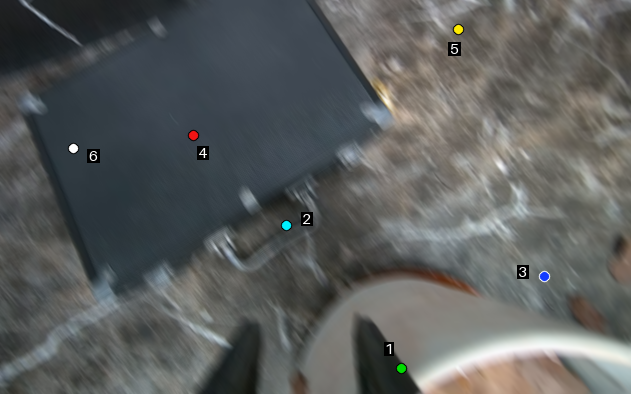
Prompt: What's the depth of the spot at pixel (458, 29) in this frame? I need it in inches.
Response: Roughly 11.8 inches.

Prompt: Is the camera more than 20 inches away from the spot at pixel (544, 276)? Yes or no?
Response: No.

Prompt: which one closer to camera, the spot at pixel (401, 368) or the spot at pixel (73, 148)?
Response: The spot at pixel (401, 368).

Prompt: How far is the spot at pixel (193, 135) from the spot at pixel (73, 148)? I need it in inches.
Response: Roughly 4.4 inches.

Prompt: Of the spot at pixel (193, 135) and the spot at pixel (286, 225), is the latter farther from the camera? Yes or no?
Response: Yes.

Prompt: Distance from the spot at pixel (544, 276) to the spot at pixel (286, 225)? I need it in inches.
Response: Roughly 10.9 inches.

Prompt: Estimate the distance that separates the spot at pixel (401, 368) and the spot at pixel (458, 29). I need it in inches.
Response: Roughly 14.3 inches.

